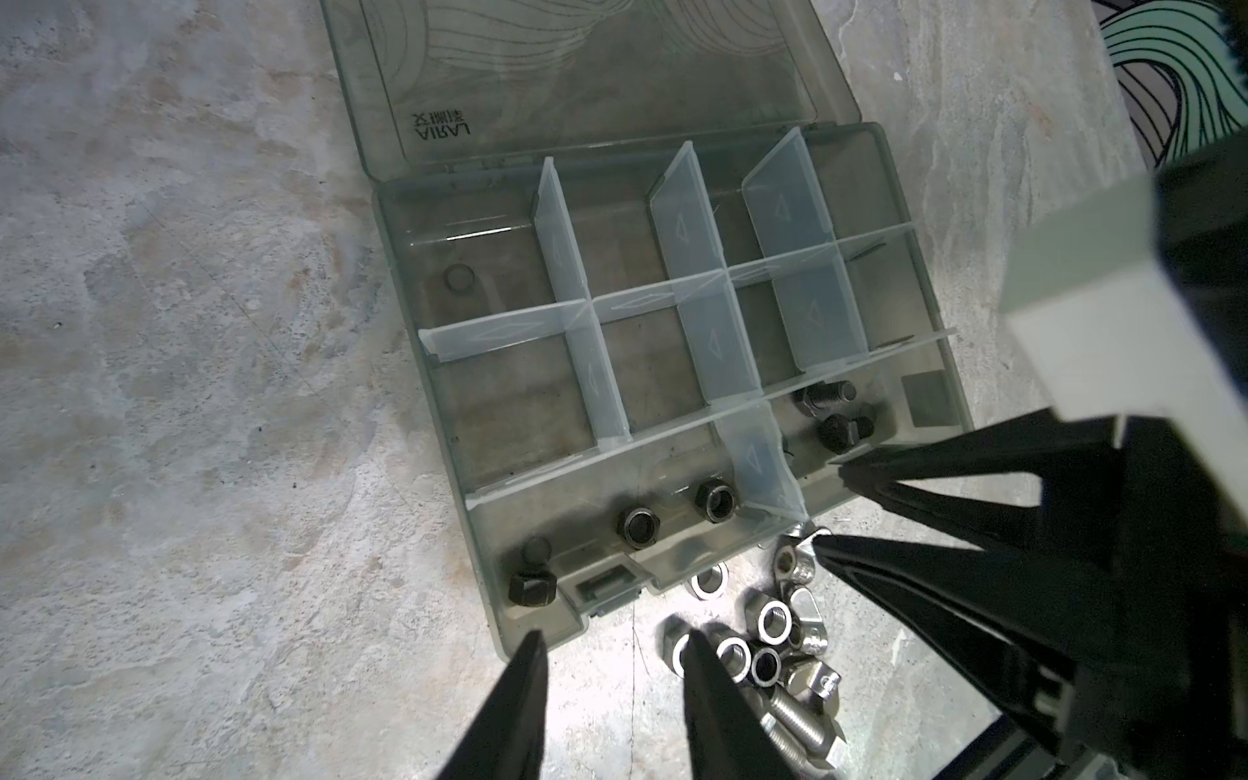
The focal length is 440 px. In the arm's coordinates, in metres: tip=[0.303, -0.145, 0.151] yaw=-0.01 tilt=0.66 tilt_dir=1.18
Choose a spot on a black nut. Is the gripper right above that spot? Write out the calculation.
Black nut: pixel (717, 499)
Going straight down, the gripper lands at: (534, 543)
Error right in the image ≈ 0.106 m
Error up in the image ≈ 0.020 m
Image right, in the arm's axes = (cos(yaw), sin(yaw)) = (cos(-0.01), sin(-0.01)) = (1.000, -0.010)
Image up, in the arm's axes = (-sin(yaw), cos(yaw)) = (0.010, 1.000)
Move = error right · image right + error up · image up = 0.106 · (1.000, -0.010) + 0.020 · (0.010, 1.000) = (0.106, 0.019) m
New position = tip + move = (0.303, -0.145) + (0.106, 0.019) = (0.409, -0.126) m
Distance to move = √(0.106² + 0.019²) = 0.108 m
Lined up (within 0.02 m)? 0.108 ≥ 0.02, so no
